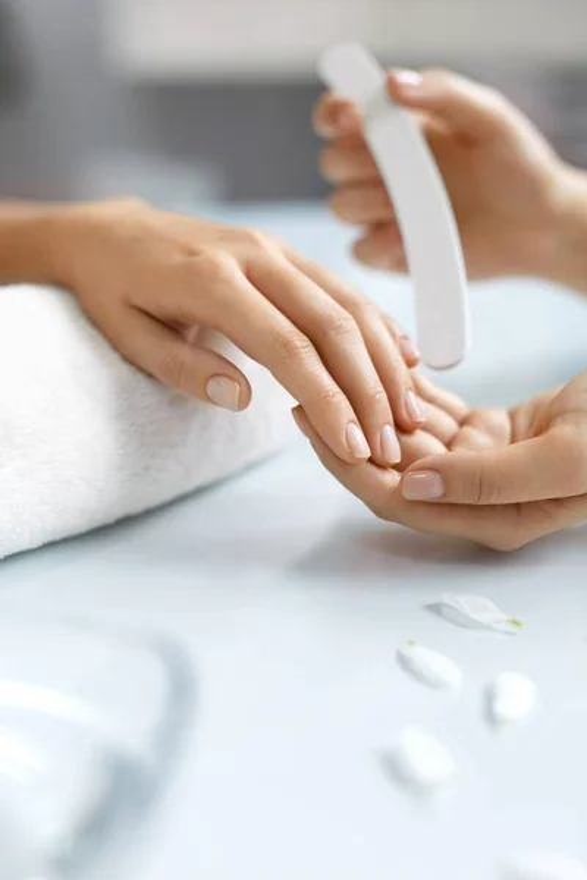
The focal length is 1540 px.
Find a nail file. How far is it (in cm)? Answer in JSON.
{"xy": [410, 203], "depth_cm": 76.2}
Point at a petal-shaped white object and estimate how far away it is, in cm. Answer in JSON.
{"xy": [477, 613], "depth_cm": 59.5}
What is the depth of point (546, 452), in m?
0.617
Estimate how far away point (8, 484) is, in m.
0.623
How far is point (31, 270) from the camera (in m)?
0.750
